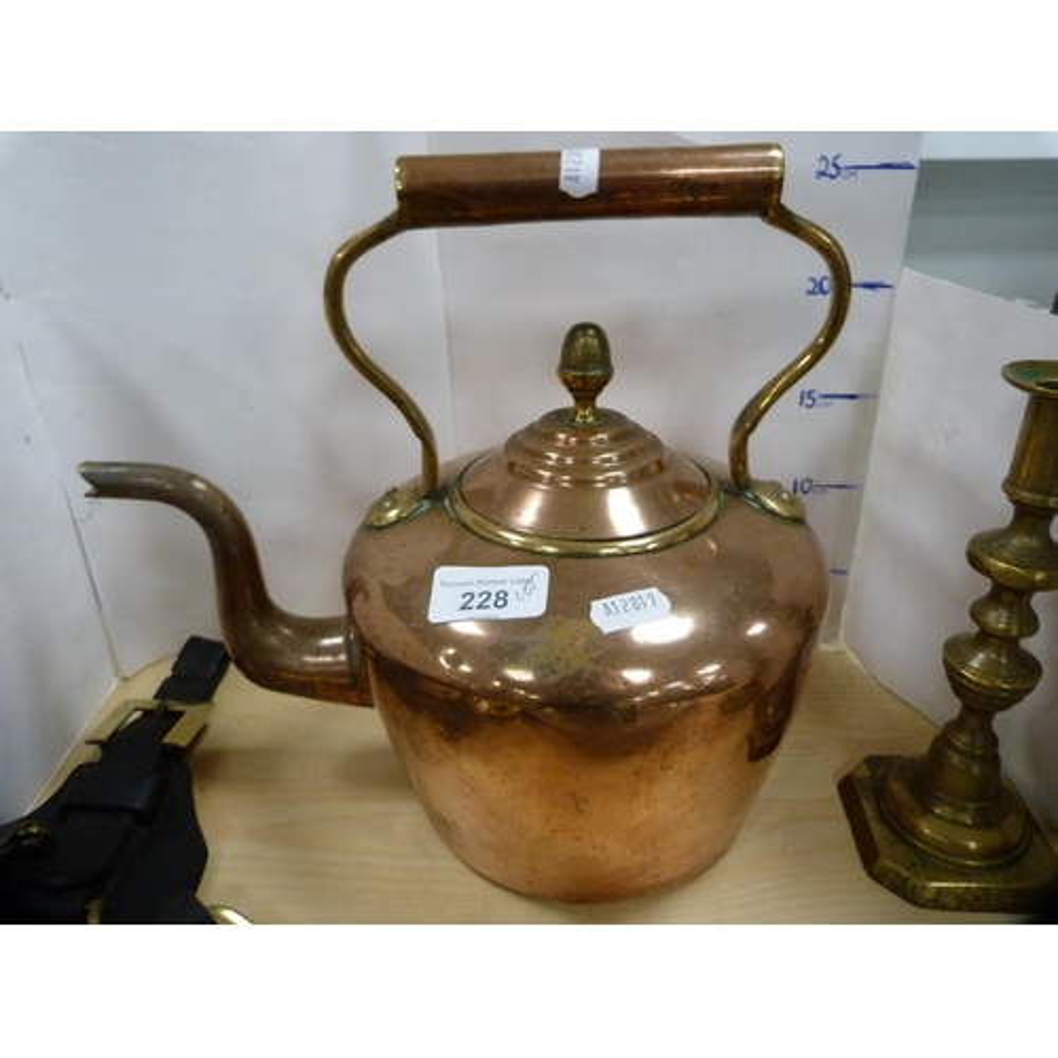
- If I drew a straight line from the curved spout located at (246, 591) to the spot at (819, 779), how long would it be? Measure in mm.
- 279 millimetres.
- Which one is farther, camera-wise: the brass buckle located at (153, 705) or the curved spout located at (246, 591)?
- The brass buckle.
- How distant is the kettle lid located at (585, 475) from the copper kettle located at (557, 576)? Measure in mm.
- 47 millimetres.
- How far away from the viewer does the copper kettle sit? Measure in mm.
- 419 millimetres.
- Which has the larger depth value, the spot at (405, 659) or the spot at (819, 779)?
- The spot at (819, 779).
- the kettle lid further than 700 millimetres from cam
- No.
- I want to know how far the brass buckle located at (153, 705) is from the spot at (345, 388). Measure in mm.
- 186 millimetres.
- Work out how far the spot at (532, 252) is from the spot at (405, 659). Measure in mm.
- 216 millimetres.
